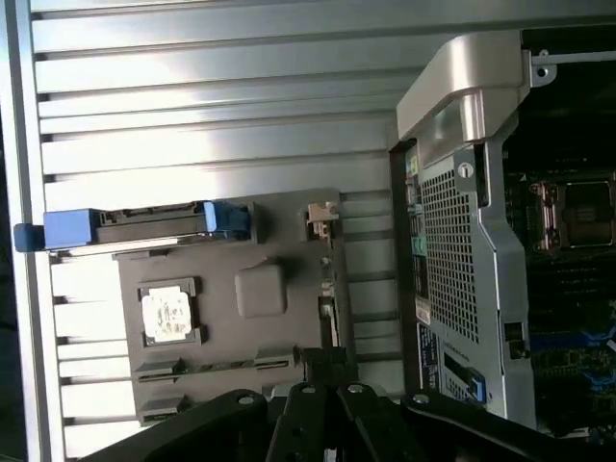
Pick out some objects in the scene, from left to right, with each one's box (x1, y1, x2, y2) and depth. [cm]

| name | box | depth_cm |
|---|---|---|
| blue and black bracket | [13, 201, 253, 252] | 20.6 |
| cpu processor chip | [141, 286, 192, 343] | 34.7 |
| gray square block | [235, 262, 287, 319] | 22.6 |
| silver computer case | [398, 32, 536, 427] | 22.0 |

